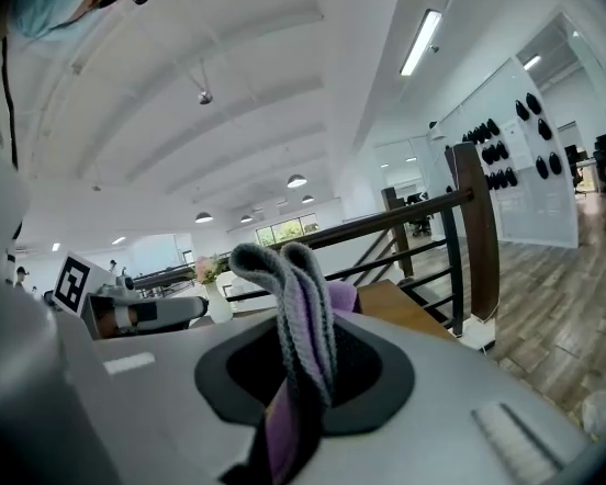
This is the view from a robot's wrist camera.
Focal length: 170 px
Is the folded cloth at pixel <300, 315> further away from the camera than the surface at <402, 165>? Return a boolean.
False
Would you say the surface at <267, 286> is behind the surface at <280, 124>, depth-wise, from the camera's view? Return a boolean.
False
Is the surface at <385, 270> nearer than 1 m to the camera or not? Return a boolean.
False
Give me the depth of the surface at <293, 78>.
~2.51 m
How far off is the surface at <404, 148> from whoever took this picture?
~3.34 m
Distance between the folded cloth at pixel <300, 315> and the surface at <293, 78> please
~4.18 m
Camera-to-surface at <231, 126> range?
~3.41 m
